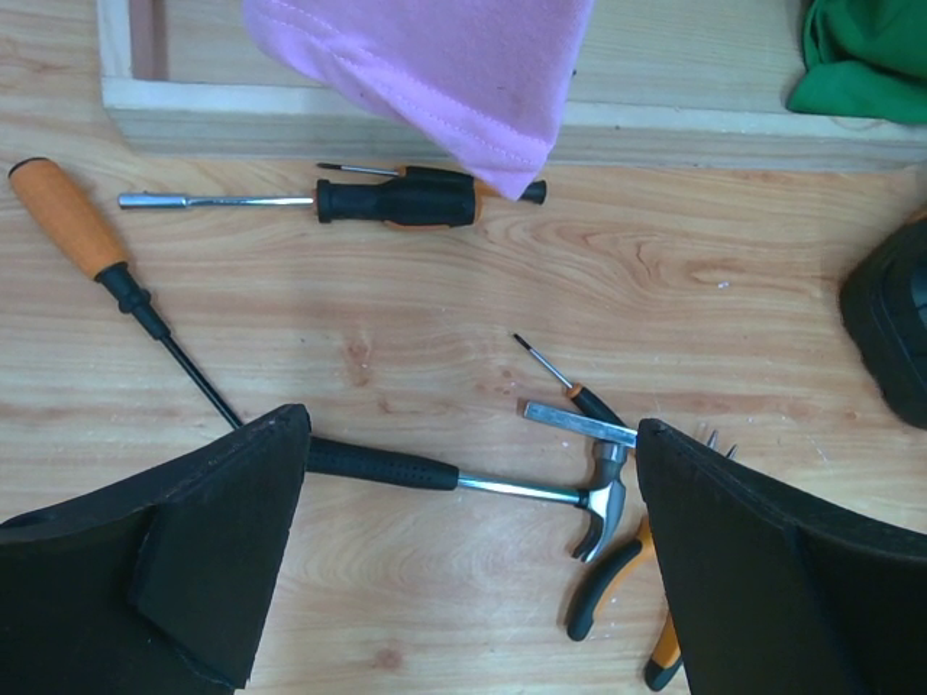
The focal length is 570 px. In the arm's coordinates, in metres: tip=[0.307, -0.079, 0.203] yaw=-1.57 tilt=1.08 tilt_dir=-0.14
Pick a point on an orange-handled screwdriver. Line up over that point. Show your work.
Orange-handled screwdriver: pixel (52, 199)
Spot straight below the gripper: (388, 441)
Error right in the picture: about -0.177 m
Error up in the picture: about 0.111 m
Picture right, in the arm's axes = (cos(yaw), sin(yaw)) = (cos(-1.57), sin(-1.57)) = (0.001, -1.000)
Picture up, in the arm's axes = (-sin(yaw), cos(yaw)) = (1.000, 0.001)
Move = error right * picture right + error up * picture up = -0.177 * (0.001, -1.000) + 0.111 * (1.000, 0.001) = (0.111, 0.177) m
Goal = tip + move = (0.307, -0.079) + (0.111, 0.177) = (0.418, 0.098) m
Distance to move = sqrt(0.111^2 + 0.177^2) = 0.209 m
Lined up before moving (within 0.02 m)? 0.209 >= 0.02, so no
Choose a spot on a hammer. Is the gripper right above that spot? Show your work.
Hammer: pixel (342, 459)
Spot straight below the gripper: (388, 441)
Error right in the picture: about -0.026 m
Error up in the picture: about -0.011 m
Picture right, in the arm's axes = (cos(yaw), sin(yaw)) = (cos(-1.57), sin(-1.57)) = (0.001, -1.000)
Picture up, in the arm's axes = (-sin(yaw), cos(yaw)) = (1.000, 0.001)
Move = error right * picture right + error up * picture up = -0.026 * (0.001, -1.000) + (-0.011) * (1.000, 0.001) = (-0.011, 0.026) m
Goal = tip + move = (0.307, -0.079) + (-0.011, 0.026) = (0.296, -0.053) m
Distance to move = sqrt((-0.011)^2 + 0.026^2) = 0.028 m
Lined up (within 0.02 m)? 0.028 >= 0.02, so no
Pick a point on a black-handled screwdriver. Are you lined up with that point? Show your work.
Black-handled screwdriver: pixel (407, 203)
Spot straight below the gripper: (388, 441)
Error right in the picture: about -0.001 m
Error up in the picture: about 0.134 m
Picture right, in the arm's axes = (cos(yaw), sin(yaw)) = (cos(-1.57), sin(-1.57)) = (0.001, -1.000)
Picture up, in the arm's axes = (-sin(yaw), cos(yaw)) = (1.000, 0.001)
Move = error right * picture right + error up * picture up = -0.001 * (0.001, -1.000) + 0.134 * (1.000, 0.001) = (0.134, 0.001) m
Goal = tip + move = (0.307, -0.079) + (0.134, 0.001) = (0.441, -0.078) m
Distance to move = sqrt(0.134^2 + 0.001^2) = 0.134 m
Lined up (within 0.02 m)? 0.134 >= 0.02, so no
